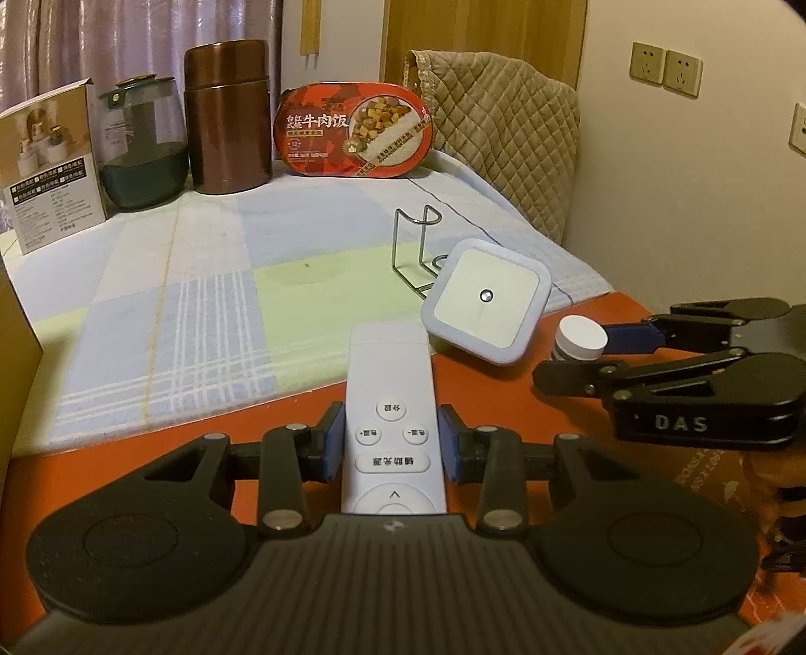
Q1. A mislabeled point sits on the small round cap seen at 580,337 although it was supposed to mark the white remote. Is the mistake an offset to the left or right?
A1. Right.

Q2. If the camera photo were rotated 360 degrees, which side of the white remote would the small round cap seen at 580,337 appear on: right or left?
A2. Right.

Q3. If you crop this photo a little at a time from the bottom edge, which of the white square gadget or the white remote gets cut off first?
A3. The white remote.

